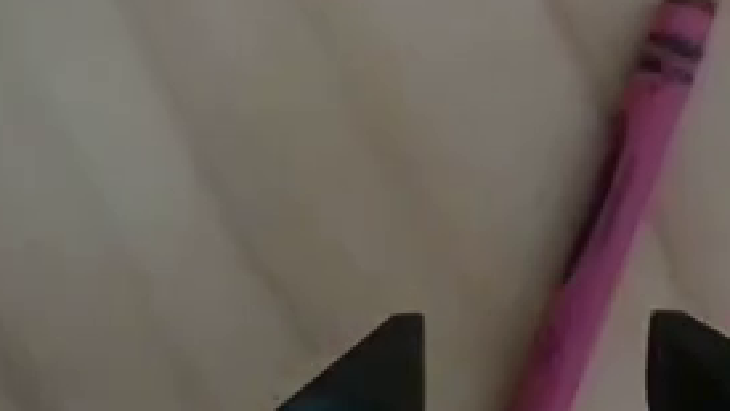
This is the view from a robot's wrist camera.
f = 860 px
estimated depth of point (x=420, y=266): 5.1 in.
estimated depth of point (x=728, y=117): 5.2 in.
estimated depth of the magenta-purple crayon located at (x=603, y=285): 4.9 in.
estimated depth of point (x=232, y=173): 5.0 in.
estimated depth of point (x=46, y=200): 4.9 in.
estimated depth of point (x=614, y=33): 5.1 in.
